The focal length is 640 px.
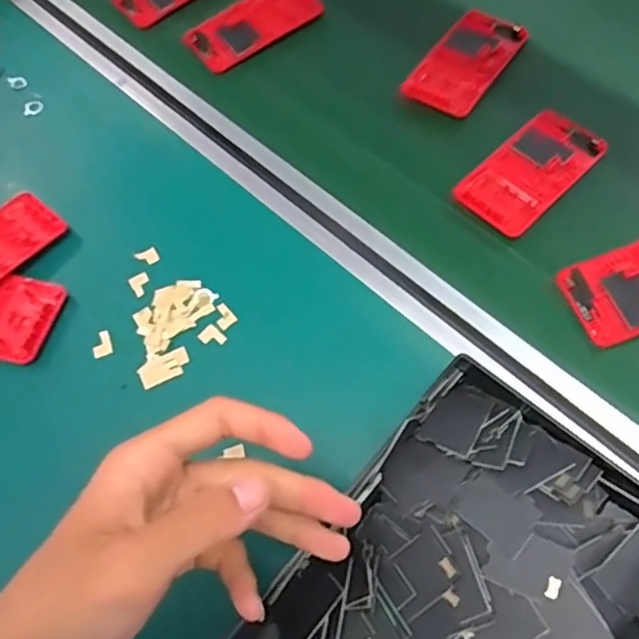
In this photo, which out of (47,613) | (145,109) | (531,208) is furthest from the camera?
(145,109)

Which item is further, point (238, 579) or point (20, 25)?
point (20, 25)

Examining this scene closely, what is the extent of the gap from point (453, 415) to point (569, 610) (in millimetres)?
112

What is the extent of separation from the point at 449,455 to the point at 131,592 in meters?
0.178

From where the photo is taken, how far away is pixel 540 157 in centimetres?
48.5

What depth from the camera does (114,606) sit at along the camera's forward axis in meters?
0.255

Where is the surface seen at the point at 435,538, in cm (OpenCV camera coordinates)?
(6.2, 11.6, 34.8)

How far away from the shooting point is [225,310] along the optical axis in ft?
1.532

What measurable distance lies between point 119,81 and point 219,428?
0.398 metres

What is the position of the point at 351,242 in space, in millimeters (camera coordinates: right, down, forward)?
(25, -59, 485)

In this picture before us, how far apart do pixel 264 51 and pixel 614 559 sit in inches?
19.18

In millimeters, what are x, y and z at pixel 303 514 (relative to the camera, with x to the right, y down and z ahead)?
(-7, 92, 314)

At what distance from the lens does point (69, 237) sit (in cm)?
50.3

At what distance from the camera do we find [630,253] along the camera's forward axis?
1.442ft

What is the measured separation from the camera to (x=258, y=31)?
22.58 inches

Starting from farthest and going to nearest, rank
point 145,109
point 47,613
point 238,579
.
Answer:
point 145,109 > point 238,579 > point 47,613

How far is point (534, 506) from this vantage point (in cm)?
33.7

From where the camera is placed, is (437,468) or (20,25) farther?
(20,25)

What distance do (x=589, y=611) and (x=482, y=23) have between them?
46.9 cm

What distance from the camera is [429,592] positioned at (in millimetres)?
341

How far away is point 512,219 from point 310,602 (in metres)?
0.291

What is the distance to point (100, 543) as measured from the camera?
0.266 meters

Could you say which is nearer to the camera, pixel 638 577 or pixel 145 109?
pixel 638 577
